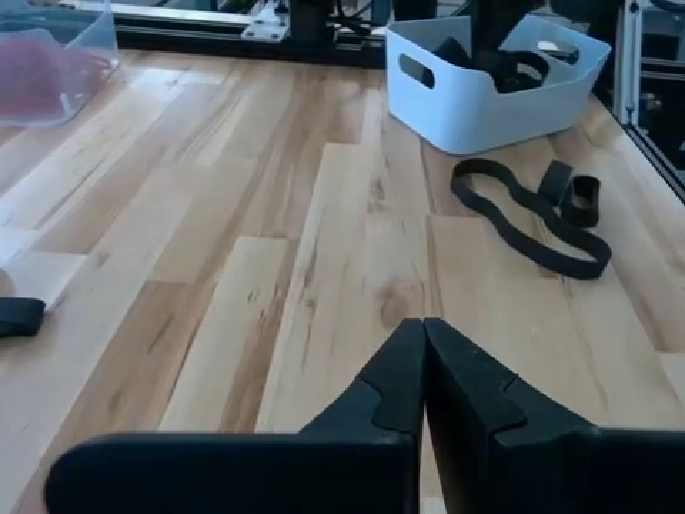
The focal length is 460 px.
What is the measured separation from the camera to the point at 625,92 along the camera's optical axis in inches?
19.39

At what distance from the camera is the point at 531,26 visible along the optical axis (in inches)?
19.79

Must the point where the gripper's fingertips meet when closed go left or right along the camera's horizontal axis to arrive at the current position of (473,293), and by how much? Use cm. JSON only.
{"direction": "right", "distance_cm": 6.3}

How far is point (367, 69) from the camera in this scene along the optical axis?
57.8 cm

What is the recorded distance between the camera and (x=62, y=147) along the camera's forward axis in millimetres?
411

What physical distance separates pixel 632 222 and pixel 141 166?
1.314ft

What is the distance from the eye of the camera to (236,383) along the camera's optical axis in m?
0.239

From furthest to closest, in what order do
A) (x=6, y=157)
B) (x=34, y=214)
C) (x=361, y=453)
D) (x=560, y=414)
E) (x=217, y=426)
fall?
(x=6, y=157) > (x=34, y=214) > (x=217, y=426) > (x=560, y=414) > (x=361, y=453)

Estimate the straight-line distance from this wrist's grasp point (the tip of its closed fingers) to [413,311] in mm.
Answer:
171

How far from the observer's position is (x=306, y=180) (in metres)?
0.384

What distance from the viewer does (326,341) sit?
0.259 meters

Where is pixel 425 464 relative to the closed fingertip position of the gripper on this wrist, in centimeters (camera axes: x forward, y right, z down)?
(9.8, 1.8, 7.4)

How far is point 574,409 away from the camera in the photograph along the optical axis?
0.744 feet

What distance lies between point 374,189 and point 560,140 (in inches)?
8.53

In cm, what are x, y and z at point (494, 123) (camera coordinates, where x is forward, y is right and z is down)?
(40.4, 13.6, -11.9)

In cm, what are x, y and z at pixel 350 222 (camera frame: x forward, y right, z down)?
(34.3, 0.7, -2.6)

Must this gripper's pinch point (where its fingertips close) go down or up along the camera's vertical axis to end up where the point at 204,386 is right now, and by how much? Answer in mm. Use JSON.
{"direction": "down", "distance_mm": 45}

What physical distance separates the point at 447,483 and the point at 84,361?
227mm

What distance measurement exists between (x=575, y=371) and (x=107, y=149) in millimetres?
400

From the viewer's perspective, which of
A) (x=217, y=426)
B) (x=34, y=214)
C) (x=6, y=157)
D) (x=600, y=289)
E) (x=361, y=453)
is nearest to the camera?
(x=361, y=453)

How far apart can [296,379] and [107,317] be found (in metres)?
0.116

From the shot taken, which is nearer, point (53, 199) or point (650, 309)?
point (650, 309)

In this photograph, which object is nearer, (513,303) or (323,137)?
(513,303)

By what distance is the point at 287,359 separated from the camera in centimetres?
25.0

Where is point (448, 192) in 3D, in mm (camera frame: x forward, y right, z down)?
(376, 88, -53)

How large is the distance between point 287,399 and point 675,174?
1.343 ft

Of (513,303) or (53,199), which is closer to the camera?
(513,303)
